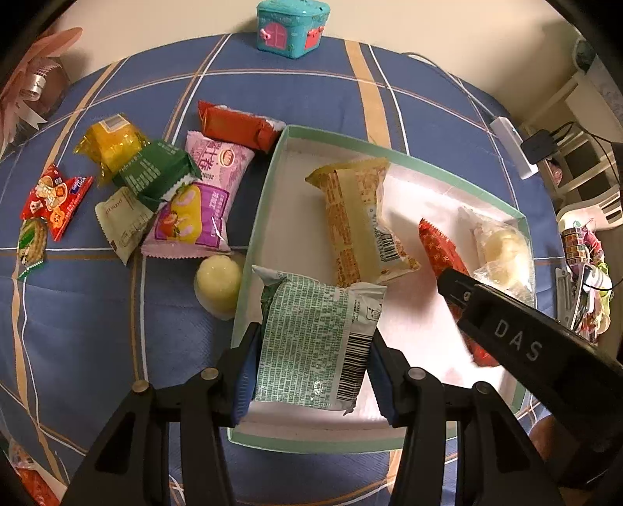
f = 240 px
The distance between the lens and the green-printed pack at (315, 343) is 9.7 cm.
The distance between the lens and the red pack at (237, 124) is 15.2 cm.
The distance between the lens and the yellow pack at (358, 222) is 14.3 cm.
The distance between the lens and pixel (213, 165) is 14.6 cm.
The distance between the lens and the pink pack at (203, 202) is 13.7 cm.
